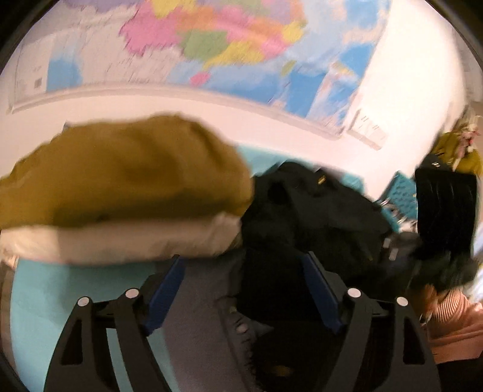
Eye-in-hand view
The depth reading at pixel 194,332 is 0.155 m.
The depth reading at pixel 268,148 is 0.447 m.
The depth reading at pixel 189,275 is 0.202 m.
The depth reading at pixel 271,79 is 0.318 m.
